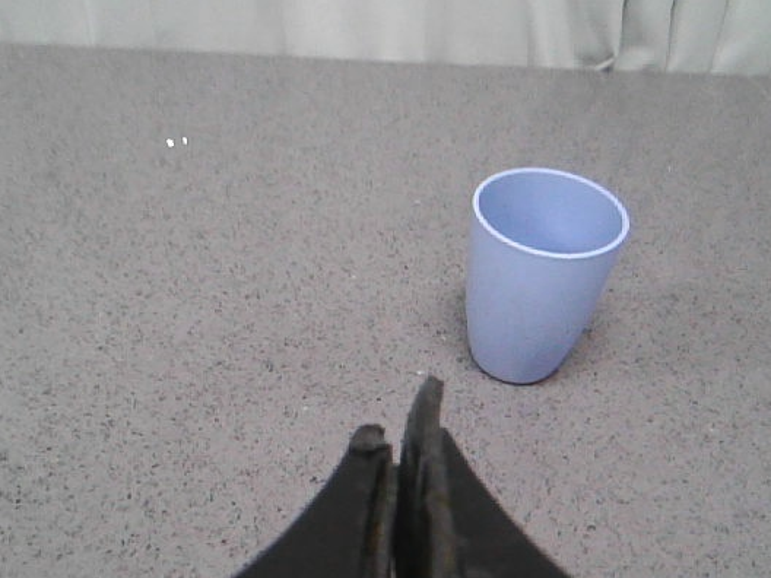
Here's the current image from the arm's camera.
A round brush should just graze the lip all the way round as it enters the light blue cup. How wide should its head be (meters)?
0.073 metres
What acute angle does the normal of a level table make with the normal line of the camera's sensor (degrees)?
49°
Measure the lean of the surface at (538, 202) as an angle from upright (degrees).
10°
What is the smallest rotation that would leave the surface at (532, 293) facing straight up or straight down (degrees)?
84°
